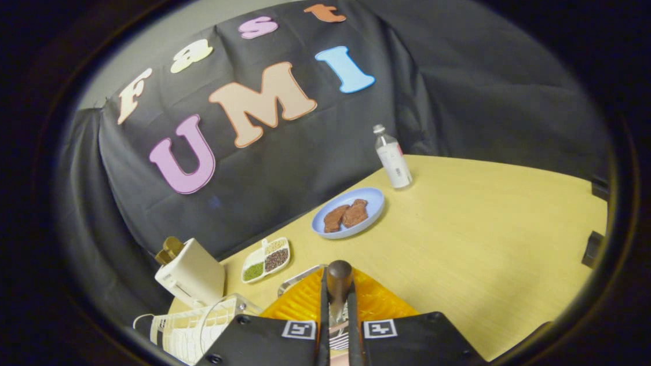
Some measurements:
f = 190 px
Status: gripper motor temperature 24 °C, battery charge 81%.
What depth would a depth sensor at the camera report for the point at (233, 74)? Approximately 26.1 in.
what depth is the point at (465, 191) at About 13.5 in.
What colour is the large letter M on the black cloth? Light orange-tan
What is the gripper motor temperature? 24 °C
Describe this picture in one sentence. A gripper reaches over a light wooden table holding a plate of brown food, a divided dish, a bottle and a toaster, with large colourful letters on a black cloth behind.
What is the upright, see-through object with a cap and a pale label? A bottle
